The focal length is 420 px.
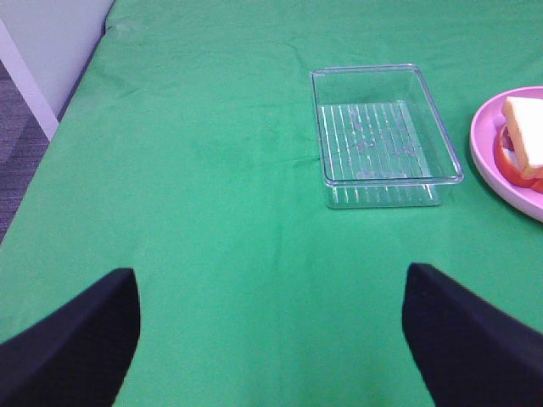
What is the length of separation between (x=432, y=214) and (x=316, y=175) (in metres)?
0.128

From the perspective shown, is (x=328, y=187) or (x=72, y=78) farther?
(x=72, y=78)

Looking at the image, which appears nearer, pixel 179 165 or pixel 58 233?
pixel 58 233

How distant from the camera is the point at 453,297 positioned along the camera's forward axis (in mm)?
96

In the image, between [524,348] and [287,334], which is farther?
[287,334]

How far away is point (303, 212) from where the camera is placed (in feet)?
1.442

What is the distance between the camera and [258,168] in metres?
0.483

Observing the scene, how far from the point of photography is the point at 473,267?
0.392 m

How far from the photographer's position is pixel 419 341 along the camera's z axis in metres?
0.111

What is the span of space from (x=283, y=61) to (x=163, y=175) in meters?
0.263

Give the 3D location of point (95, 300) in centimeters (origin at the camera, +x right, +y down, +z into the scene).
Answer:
(-3.9, 2.6, 9.5)

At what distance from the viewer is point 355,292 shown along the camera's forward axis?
379 millimetres

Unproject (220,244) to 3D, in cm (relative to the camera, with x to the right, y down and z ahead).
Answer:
(-4.9, 6.0, 41.7)

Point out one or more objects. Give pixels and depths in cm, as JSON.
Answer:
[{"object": "sandwich", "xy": [525, 144], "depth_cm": 42.3}]

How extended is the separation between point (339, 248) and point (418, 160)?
15.3 cm

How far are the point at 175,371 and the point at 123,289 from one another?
267 mm

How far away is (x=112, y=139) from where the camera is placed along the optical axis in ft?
1.711

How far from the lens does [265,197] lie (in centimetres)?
45.5
